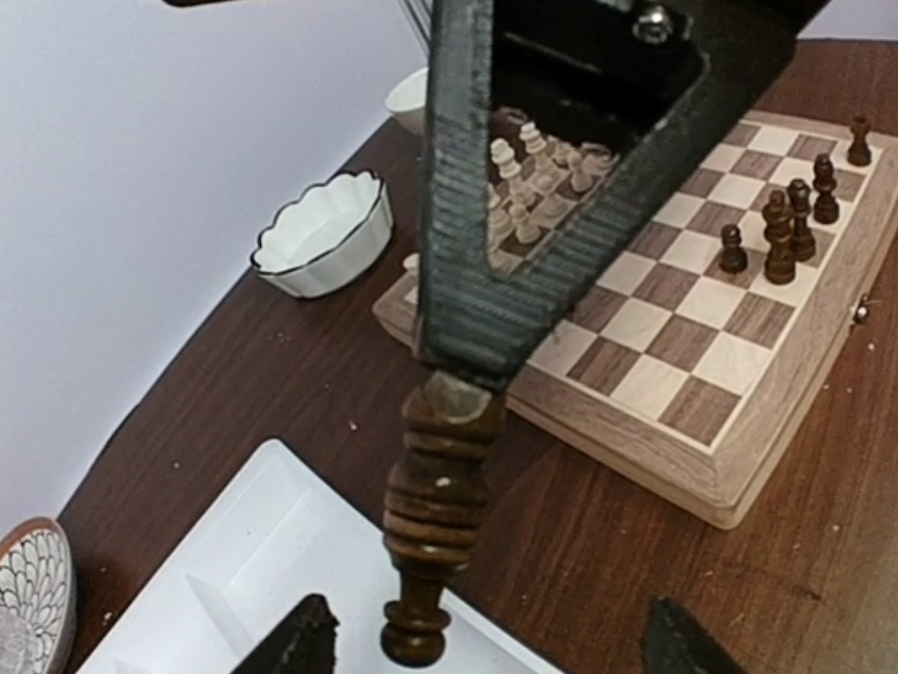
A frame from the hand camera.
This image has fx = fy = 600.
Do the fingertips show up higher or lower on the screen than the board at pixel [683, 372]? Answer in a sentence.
In the image, the fingertips appear lower than the board at pixel [683, 372].
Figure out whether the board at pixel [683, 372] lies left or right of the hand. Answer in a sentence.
Aligning the TCP with the board at pixel [683, 372] requires a shift to the right.
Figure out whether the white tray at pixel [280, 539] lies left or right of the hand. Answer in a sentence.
Aligning the TCP with the white tray at pixel [280, 539] requires a shift to the left.
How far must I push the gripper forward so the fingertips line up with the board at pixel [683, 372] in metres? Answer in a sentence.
The along-axis distance from the fingertips to the board at pixel [683, 372] works out to 0.187m.
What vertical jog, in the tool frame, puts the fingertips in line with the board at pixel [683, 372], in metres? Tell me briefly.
The gripper should go 0.055m down.
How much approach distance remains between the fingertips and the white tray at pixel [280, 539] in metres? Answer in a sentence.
The gripper's remaining advance to be level with the white tray at pixel [280, 539] is 0.189m.
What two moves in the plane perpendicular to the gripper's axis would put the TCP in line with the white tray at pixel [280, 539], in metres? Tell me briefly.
The gripper should go 0.130m left and 0.178m down.
